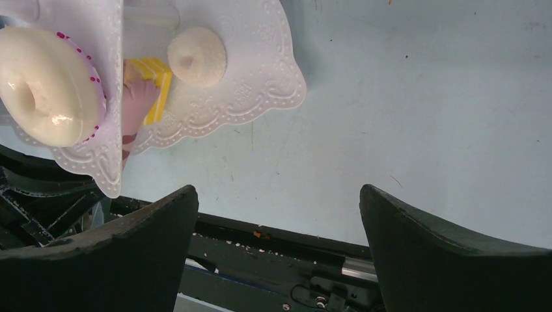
Operator: Suppose someone pokes the yellow cake located at column 155, row 71 so it slides left in the picture; does it go away from the centre or toward the centre of the frame?
Robot: away from the centre
Operator: If the arm picks up objects in order from the left of the image to the right, which does it grab first, the small white round cake located at column 196, row 48 or the donut located at column 52, row 95?
Robot: the donut
Operator: Which way, left or right, would the donut located at column 52, row 95 travel in the picture if someone kicked it straight away from the small white round cake located at column 196, row 48?
Robot: left
Operator: Would the centre of the photo get closer to the yellow cake located at column 155, row 71 if the yellow cake located at column 155, row 71 were nudged slightly leftward?
Robot: no
